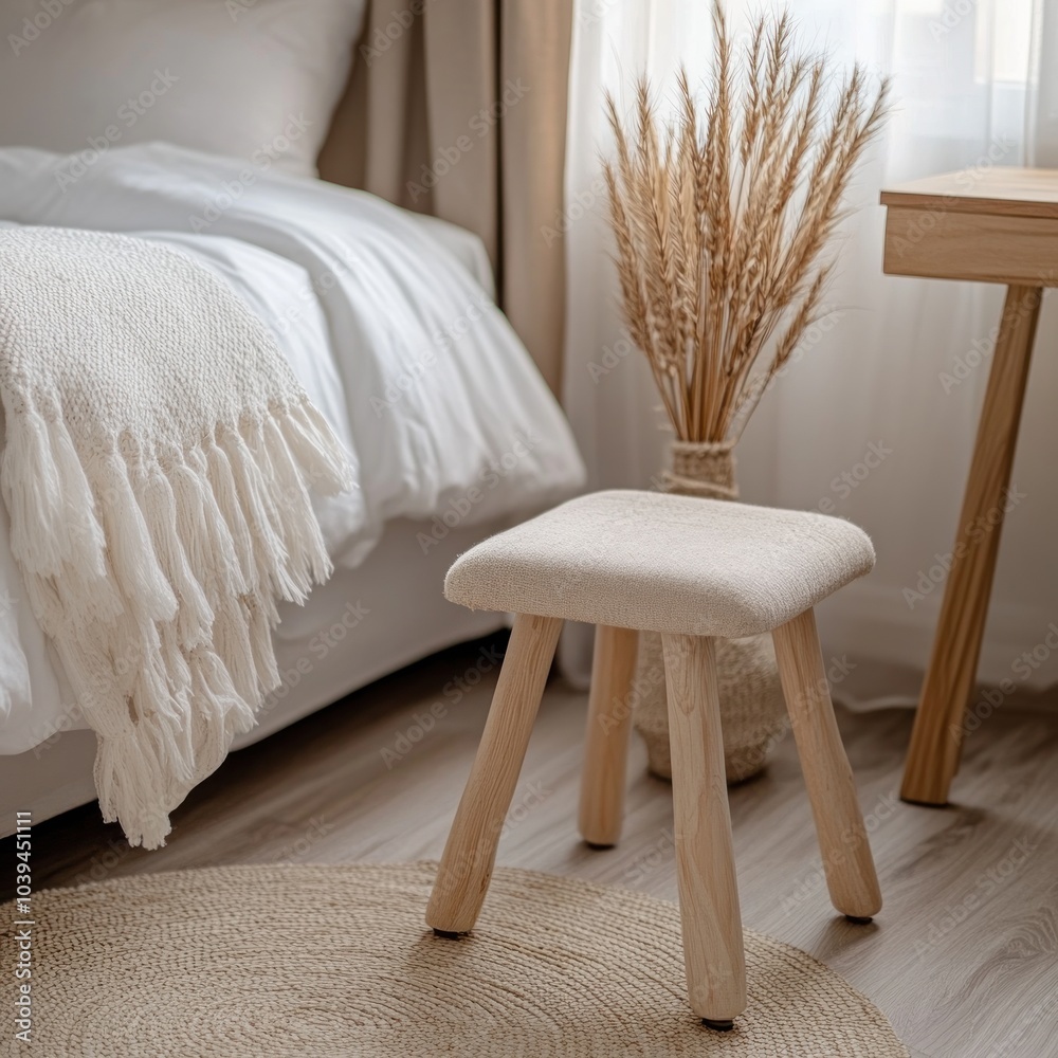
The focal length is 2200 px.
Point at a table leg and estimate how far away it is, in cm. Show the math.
Position in the image: (972, 561)
Edge pixels: (926, 802), (1027, 290)
Size in pixels = √((1027 − 926)² + (802 − 290)²) = 522 px
Physical size ≈ 58.1 cm
Distance = focal length × physical size / size in pixels = 2200 × 58.1 / 522 = 244.9 cm
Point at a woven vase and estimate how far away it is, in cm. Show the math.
Position in the image: (734, 657)
Edge pixels: (696, 444), (728, 781)
Size in pixels = √((728 − 696)² + (781 − 444)²) = 339 px
Physical size ≈ 38.0 cm
Distance = focal length × physical size / size in pixels = 2200 × 38.0 / 339 = 246.6 cm
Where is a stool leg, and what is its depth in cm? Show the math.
Position in the image: (703, 833)
Edge pixels: (687, 636), (718, 1026)
Size in pixels = √((718 − 687)² + (1026 − 636)²) = 391 px
Physical size ≈ 35.3 cm
Distance = focal length × physical size / size in pixels = 2200 × 35.3 / 391 = 198.6 cm
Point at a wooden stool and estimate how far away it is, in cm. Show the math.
Position in the image: (689, 610)
Edge pixels: (646, 492), (710, 1025)
Size in pixels = √((710 − 646)² + (1025 − 492)²) = 537 px
Physical size ≈ 49.8 cm
Distance = focal length × physical size / size in pixels = 2200 × 49.8 / 537 = 204.0 cm
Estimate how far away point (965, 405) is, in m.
2.694
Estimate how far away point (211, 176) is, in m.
2.633
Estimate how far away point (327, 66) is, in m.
2.969
